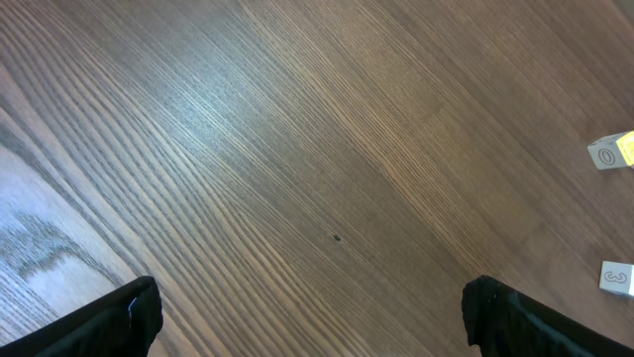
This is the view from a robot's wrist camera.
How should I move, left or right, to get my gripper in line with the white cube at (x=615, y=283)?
right
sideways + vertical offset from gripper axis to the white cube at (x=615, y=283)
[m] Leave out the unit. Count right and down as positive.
[0.31, 0.17]
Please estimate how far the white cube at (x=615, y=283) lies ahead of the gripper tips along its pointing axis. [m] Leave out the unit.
0.18
